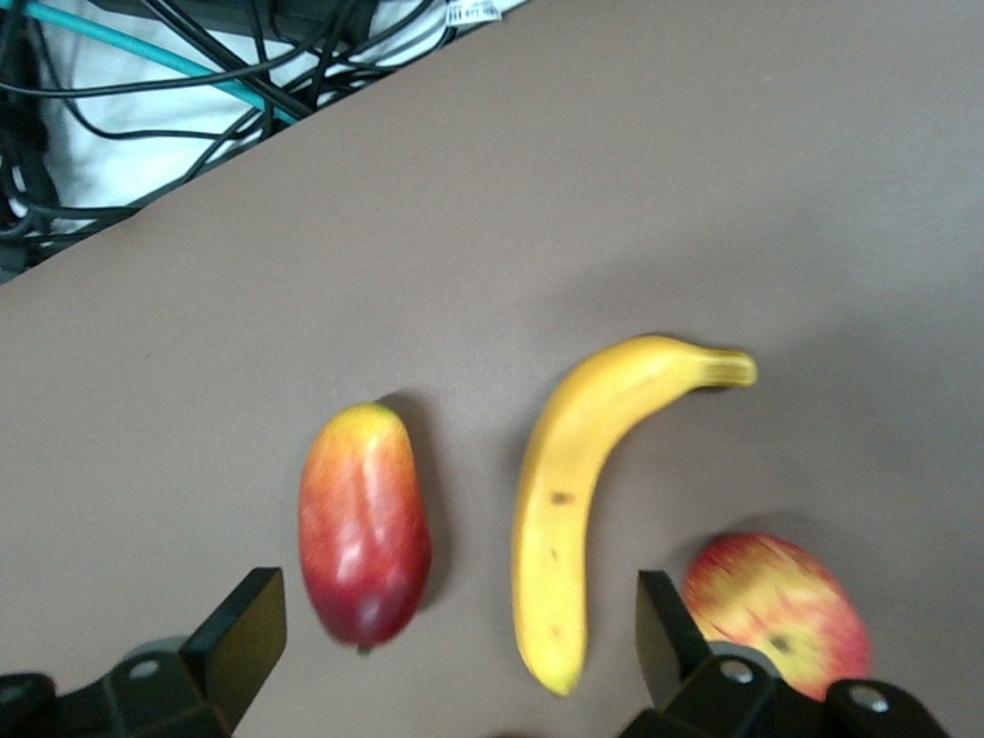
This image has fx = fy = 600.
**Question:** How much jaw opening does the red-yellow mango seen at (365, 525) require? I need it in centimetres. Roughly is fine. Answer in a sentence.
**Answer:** The width across the red-yellow mango seen at (365, 525) works out to 6 cm.

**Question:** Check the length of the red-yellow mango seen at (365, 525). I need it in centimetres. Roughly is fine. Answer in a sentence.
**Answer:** The true length of the red-yellow mango seen at (365, 525), not its pixel size, is 11 cm.

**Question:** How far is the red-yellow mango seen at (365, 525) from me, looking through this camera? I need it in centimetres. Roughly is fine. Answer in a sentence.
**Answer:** In camera coordinates, the red-yellow mango seen at (365, 525) has a depth of 28 cm.

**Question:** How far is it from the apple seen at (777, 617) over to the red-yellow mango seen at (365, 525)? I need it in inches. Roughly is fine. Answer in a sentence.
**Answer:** As the crow flies, the apple seen at (777, 617) to the red-yellow mango seen at (365, 525) is 7 in.

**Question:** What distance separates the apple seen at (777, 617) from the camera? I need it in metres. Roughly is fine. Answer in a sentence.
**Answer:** In camera coordinates, the apple seen at (777, 617) has a depth of 0.24 m.

